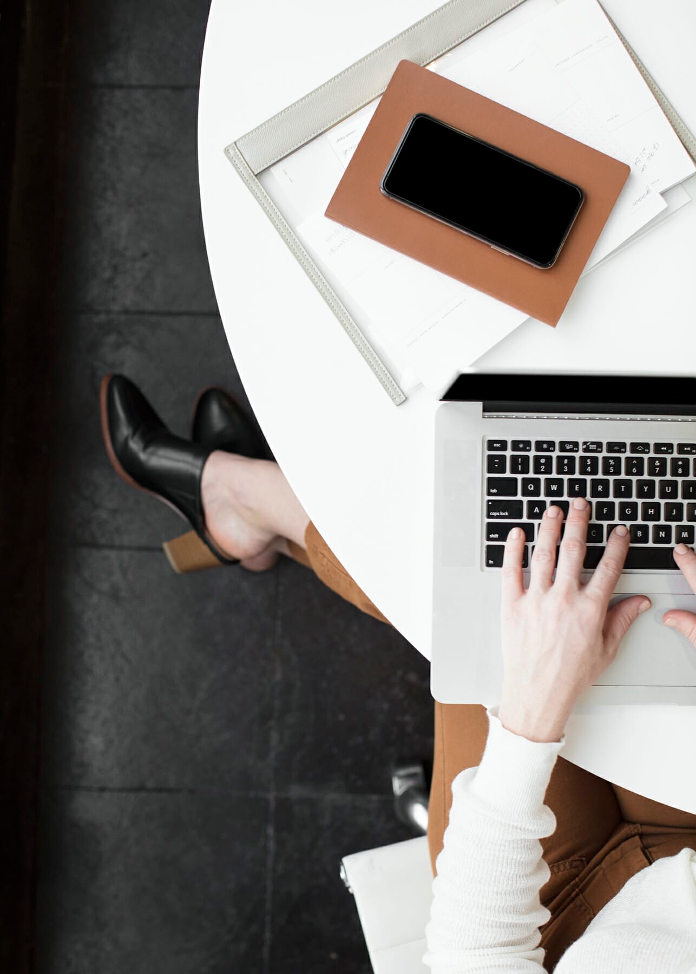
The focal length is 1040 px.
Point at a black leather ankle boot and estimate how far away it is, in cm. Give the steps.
Position in the image: (159, 465)
Opposite edges: (108, 377), (217, 564)
Apparent size = √((217 − 108)² + (564 − 377)²) = 216 px
Actual size ≈ 27.3 cm
Depth = focal length × actual size ÷ apparent size = 1040 × 27.3 ÷ 216 = 131.4 cm
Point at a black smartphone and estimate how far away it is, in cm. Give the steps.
Position in the image: (483, 191)
Opposite edges: (396, 150), (568, 232)
Apparent size = √((568 − 396)² + (232 − 150)²) = 191 px
Actual size ≈ 14.5 cm
Depth = focal length × actual size ÷ apparent size = 1040 × 14.5 ÷ 191 = 79.0 cm
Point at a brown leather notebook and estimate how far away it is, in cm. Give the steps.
Position in the image: (451, 242)
Opposite edges: (361, 139), (592, 248)
Apparent size = √((592 − 361)² + (248 − 139)²) = 255 px
Actual size ≈ 19.7 cm
Depth = focal length × actual size ÷ apparent size = 1040 × 19.7 ÷ 255 = 80.3 cm
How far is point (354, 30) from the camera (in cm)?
82.2
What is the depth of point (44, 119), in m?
1.385
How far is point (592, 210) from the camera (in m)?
0.799
